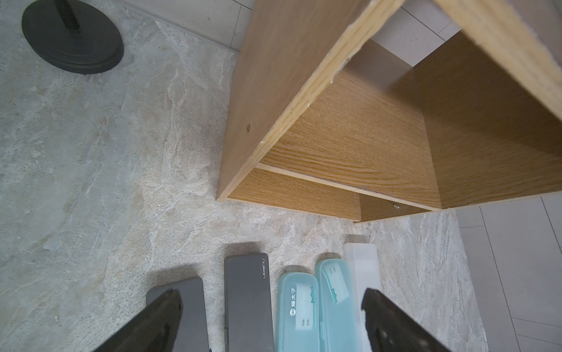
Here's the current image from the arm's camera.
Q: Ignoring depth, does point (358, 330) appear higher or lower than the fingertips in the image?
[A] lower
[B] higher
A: A
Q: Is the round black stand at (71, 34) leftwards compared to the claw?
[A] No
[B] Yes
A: B
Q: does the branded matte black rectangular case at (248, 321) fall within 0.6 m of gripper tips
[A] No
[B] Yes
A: B
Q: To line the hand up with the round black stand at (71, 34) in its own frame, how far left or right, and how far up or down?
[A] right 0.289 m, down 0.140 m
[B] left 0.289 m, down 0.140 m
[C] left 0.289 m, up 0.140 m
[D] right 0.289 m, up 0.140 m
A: C
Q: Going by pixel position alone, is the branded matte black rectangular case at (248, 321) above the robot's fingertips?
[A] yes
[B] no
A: B
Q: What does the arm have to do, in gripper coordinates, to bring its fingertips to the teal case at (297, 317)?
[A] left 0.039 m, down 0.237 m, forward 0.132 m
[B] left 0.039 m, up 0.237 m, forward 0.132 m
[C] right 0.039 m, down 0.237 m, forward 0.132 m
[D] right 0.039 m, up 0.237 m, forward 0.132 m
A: C
